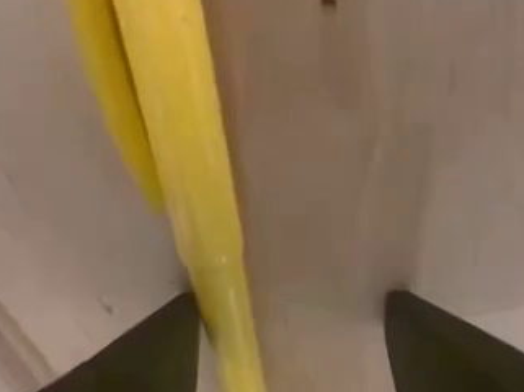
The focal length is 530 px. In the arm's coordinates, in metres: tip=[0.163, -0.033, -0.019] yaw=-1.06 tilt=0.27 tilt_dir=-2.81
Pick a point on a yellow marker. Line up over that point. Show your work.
Yellow marker: at (183, 172)
Where the gripper would land: (299, 313)
Offset right in the image ≈ -0.020 m
Offset up in the image ≈ 0.039 m
Image right, in the arm's axes = (cos(yaw), sin(yaw)) = (cos(-1.06), sin(-1.06)) = (0.489, -0.872)
Image up, in the arm's axes = (-sin(yaw), cos(yaw)) = (0.872, 0.489)
Move = offset right · image right + offset up · image up = -0.020 · (0.489, -0.872) + 0.039 · (0.872, 0.489) = (0.024, 0.037) m
Goal = tip + move = (0.163, -0.033) + (0.024, 0.037) = (0.187, 0.004) m
Length of the move = √(0.024² + 0.037²) = 0.044 m
Lined up before the move (within 0.02 m)? 0.044 ≥ 0.02, so no
